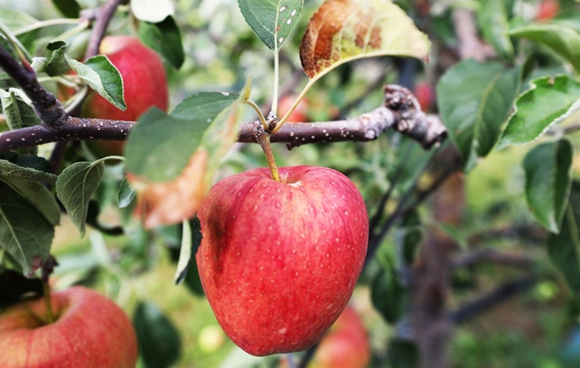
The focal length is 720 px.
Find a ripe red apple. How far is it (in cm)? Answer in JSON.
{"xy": [281, 254], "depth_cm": 29.2}
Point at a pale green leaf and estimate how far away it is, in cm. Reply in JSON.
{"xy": [477, 105], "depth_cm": 41.5}
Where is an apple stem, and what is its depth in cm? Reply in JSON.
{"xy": [269, 154], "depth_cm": 30.3}
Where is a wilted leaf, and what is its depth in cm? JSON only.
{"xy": [195, 170], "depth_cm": 24.6}
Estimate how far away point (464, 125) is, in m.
0.40
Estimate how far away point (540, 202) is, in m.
0.43
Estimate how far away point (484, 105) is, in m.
0.42
